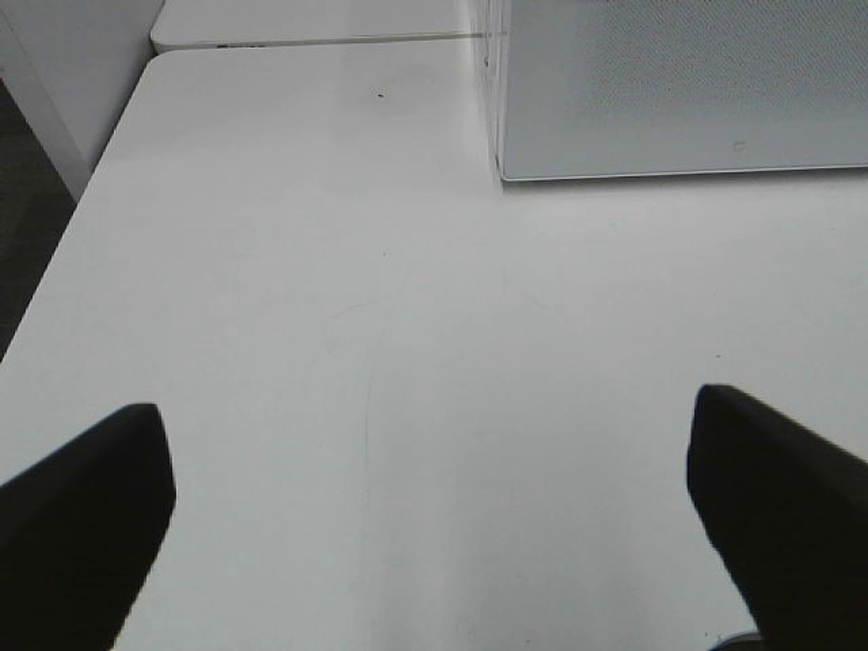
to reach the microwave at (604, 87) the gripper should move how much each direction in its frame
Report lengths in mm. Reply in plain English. 127 mm to the right, 42 mm up and 390 mm forward in the gripper frame.
